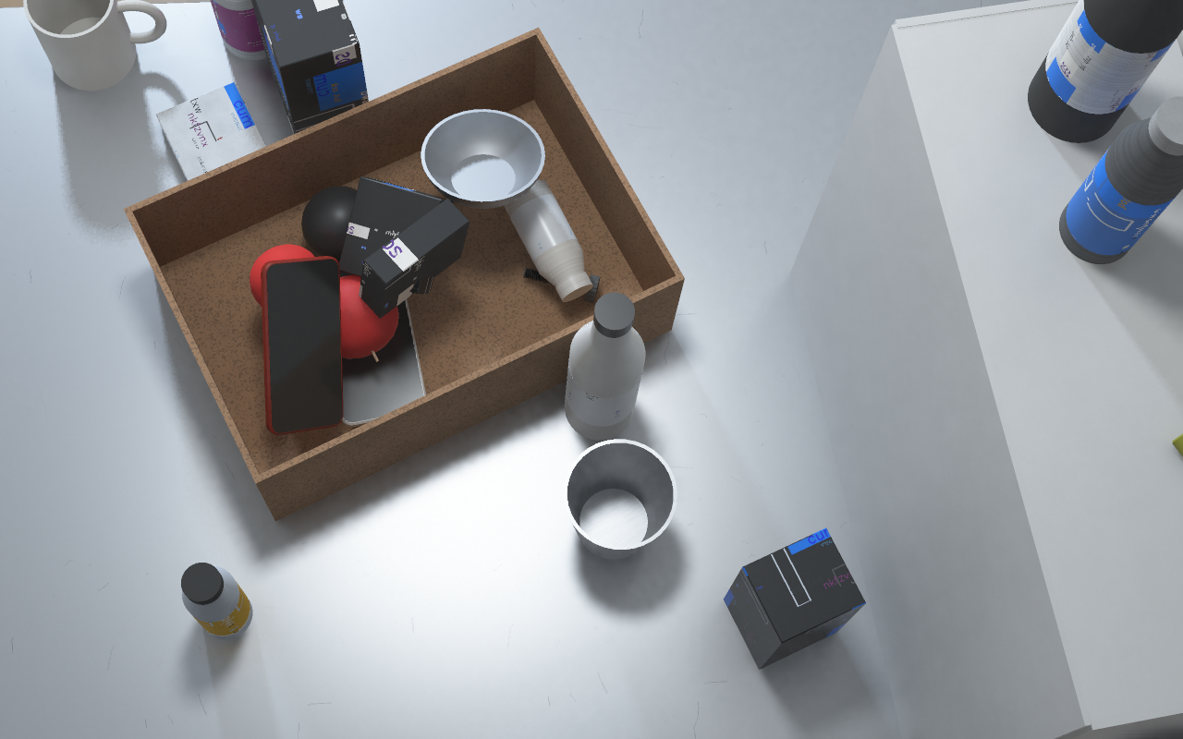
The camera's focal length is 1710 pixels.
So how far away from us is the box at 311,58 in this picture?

139 centimetres

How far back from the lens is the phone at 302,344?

139 centimetres

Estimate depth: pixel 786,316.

152 centimetres

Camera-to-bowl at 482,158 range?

146 centimetres

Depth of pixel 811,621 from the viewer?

130 centimetres

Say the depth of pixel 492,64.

147 centimetres

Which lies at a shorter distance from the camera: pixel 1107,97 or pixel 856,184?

pixel 1107,97

